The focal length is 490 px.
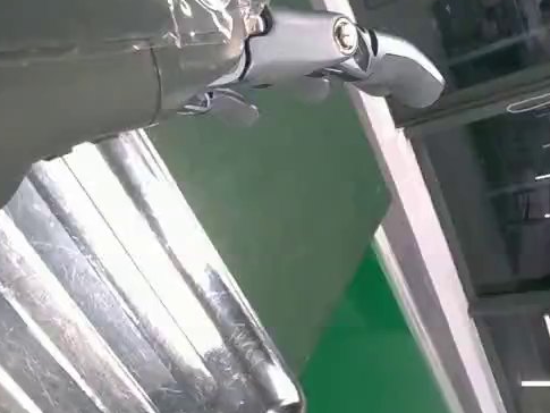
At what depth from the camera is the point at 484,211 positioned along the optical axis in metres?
2.759

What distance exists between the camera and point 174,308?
32.4cm

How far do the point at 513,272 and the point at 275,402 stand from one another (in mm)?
2893

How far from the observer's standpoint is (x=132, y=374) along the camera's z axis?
316 millimetres

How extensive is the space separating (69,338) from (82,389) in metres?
0.032

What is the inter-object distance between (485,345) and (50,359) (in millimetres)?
3294

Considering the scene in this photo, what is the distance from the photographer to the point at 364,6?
2.547 meters

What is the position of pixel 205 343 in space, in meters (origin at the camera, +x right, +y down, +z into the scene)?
(-0.047, 0.094, 0.335)

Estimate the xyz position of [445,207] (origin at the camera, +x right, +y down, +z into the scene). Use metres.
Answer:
(1.012, 0.004, 2.821)

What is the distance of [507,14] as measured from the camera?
2255 millimetres

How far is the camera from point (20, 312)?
27.8 centimetres

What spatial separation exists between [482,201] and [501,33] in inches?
36.59

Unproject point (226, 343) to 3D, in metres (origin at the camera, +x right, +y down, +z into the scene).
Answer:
(-0.033, 0.095, 0.339)

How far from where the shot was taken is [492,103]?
2.423 metres

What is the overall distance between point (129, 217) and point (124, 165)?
32mm

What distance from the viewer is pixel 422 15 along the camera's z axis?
7.987ft

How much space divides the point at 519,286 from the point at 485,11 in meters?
1.612

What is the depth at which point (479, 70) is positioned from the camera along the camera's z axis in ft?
7.958
